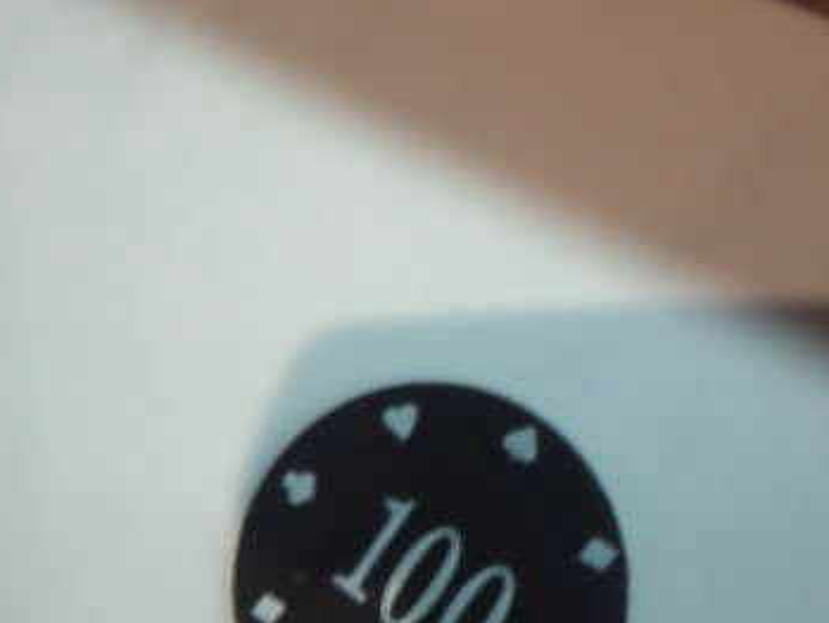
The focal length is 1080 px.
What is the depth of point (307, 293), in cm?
11.6
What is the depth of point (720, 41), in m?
0.108
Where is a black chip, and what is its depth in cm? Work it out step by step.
Pixel: (428, 586)
Edges: (233, 589), (625, 589)
Size in the image = 625 - 233 = 392 px
Physical size ≈ 3.9 cm
Distance = focal length × physical size / size in the image = 1080 × 3.9 / 392 = 10.7 cm
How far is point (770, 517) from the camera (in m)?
0.098
